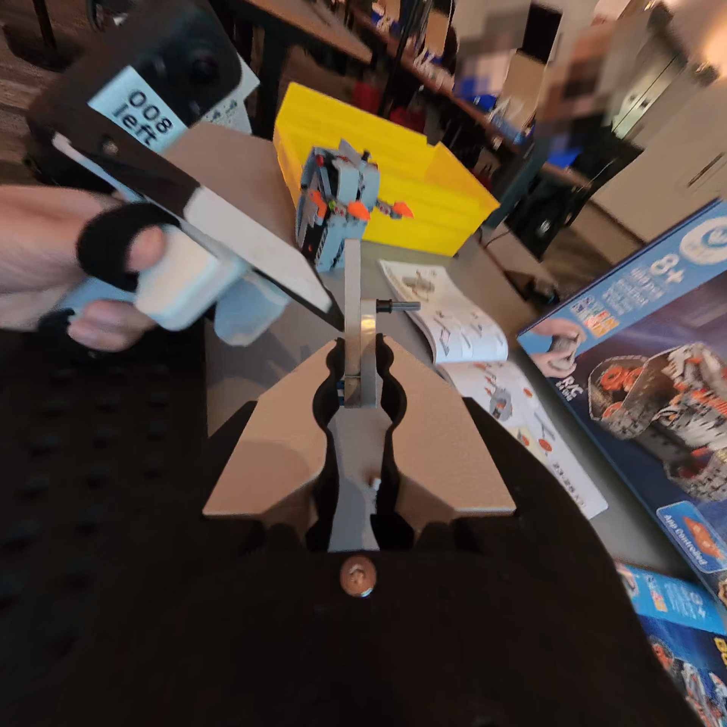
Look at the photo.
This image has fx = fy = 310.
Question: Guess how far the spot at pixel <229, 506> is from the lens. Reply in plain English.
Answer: Seen from the camera, the spot at pixel <229, 506> lies at a depth of 65 mm.

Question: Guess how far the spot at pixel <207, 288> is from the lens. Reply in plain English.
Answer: Seen from the camera, the spot at pixel <207, 288> lies at a depth of 127 mm.

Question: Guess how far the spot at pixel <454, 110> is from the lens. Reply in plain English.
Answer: Seen from the camera, the spot at pixel <454, 110> lies at a depth of 2468 mm.

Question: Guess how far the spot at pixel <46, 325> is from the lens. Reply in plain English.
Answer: Seen from the camera, the spot at pixel <46, 325> lies at a depth of 155 mm.

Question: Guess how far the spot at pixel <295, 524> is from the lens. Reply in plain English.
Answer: Seen from the camera, the spot at pixel <295, 524> lies at a depth of 70 mm.

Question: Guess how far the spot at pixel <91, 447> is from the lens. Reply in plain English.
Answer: Seen from the camera, the spot at pixel <91, 447> lies at a depth of 161 mm.

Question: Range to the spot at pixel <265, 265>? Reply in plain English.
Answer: Relative to the camera, the spot at pixel <265, 265> sits at a depth of 120 mm.

